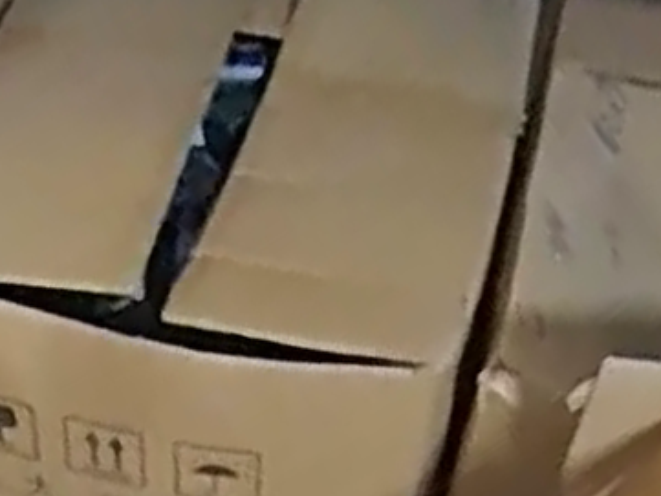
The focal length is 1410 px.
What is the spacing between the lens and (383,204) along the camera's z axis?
1147 millimetres

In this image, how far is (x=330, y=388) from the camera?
3.253 ft

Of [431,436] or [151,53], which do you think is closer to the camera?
[431,436]

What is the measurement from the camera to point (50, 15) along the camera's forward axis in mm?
1260

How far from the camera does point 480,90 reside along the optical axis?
125.0cm

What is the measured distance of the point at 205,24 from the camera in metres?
1.232

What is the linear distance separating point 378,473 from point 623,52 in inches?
17.80

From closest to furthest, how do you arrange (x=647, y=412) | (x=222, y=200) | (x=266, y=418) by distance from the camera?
(x=647, y=412) → (x=266, y=418) → (x=222, y=200)

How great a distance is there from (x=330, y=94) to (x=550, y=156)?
194 millimetres

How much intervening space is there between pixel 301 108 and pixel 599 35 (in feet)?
0.874

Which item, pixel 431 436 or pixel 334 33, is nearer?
pixel 431 436

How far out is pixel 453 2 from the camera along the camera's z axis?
1.320 metres

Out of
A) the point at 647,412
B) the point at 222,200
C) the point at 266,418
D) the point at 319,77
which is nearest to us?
the point at 647,412

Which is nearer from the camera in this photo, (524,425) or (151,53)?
(524,425)

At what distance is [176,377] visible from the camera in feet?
3.289

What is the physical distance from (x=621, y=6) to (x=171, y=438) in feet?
1.774

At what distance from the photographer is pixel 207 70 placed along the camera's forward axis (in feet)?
3.954

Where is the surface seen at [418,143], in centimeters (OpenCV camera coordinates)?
(7.3, -8.8, 120.5)

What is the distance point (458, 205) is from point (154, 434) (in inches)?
12.23

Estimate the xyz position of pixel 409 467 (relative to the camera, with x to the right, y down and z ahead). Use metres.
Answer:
(0.057, 0.160, 1.029)

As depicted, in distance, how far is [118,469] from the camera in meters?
1.078

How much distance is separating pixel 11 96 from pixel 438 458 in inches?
18.37

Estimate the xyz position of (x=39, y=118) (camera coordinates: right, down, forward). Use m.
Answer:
(-0.239, -0.107, 1.145)
